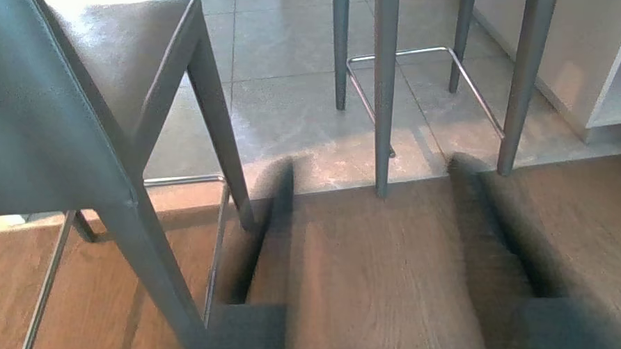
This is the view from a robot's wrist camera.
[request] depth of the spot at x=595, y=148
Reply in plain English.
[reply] That's 1.21m.
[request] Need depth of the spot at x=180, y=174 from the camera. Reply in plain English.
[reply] Roughly 1.26m.
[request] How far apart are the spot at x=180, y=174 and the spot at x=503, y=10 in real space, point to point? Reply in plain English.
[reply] Best guess: 1.21m.
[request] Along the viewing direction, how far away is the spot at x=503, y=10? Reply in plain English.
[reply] 1.52m, roughly.
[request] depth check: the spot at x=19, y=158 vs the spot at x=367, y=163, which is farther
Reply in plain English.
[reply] The spot at x=367, y=163 sits farther back.
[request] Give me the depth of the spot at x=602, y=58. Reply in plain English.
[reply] Looks like 1.03m.
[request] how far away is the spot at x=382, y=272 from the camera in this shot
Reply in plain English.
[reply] Looks like 0.97m.
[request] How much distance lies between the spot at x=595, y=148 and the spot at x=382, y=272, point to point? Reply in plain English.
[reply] Best guess: 0.75m.
